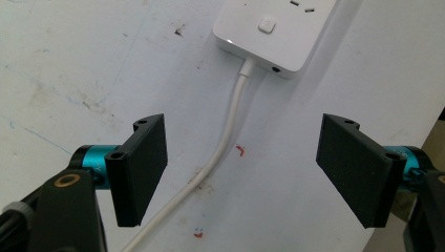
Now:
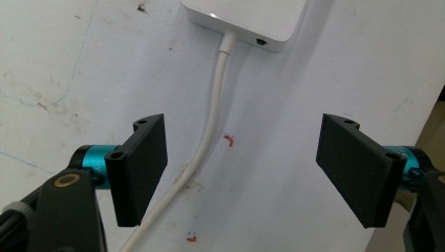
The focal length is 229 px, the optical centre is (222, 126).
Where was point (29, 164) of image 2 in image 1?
[68, 153]
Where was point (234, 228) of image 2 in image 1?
[237, 229]
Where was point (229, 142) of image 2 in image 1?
[240, 152]
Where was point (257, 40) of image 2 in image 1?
[273, 68]
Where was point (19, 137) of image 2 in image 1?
[63, 129]
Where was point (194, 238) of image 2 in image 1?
[201, 235]
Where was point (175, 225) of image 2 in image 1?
[185, 220]
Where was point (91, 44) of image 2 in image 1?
[133, 58]
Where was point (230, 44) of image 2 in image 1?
[249, 69]
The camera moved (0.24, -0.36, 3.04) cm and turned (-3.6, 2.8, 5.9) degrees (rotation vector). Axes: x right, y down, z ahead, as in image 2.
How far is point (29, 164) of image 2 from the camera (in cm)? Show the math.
In image 1: (68, 153)
Lens distortion: small
Corrected for the turn = (68, 153) rotated by (3.6, -2.8, -5.9) degrees = (55, 156)
Parallax in x = 55 - 29 = 26 px
Pixels from centre = 55 - 222 = -167 px
Depth = (focal length * move right - pixels from centre * move ahead) / parallax = (229 * 0.24 - (-167) * 3.04) / 26 = (54.96 - (-507.68)) / 26 = 562.64 / 26 = 21.6 cm
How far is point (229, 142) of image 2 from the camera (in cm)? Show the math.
In image 1: (240, 152)
Lens distortion: small
Corrected for the turn = (240, 152) rotated by (3.6, -2.8, -5.9) degrees = (231, 136)
Parallax in y = 136 - 142 = -6 px, too small to triangulate
Depth ~ 19.8 cm
